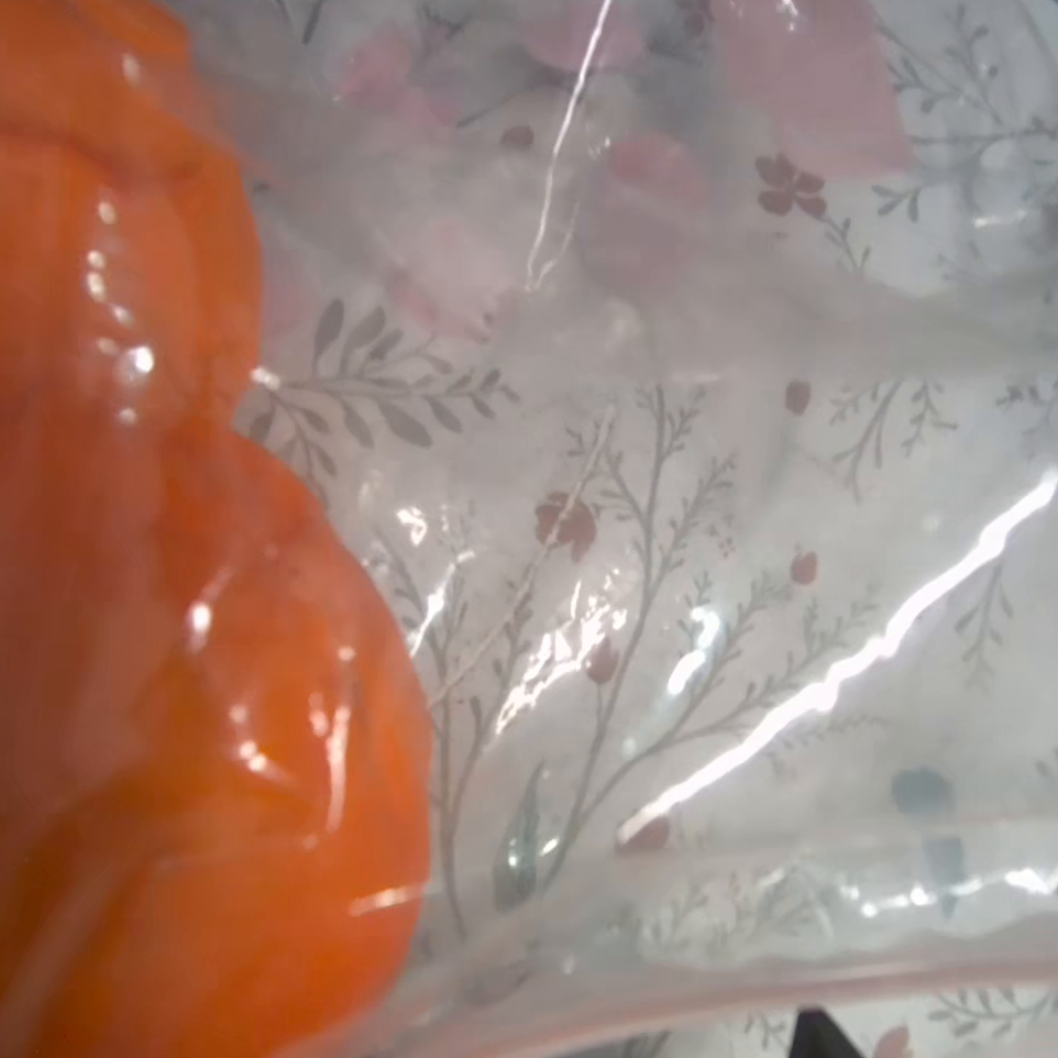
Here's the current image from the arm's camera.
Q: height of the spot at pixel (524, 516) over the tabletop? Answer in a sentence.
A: Measured up from the tabletop, the spot at pixel (524, 516) is at 0mm.
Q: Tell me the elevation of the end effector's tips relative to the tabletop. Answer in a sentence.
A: To bring its tips level with the tabletop, the hand must descend 28mm.
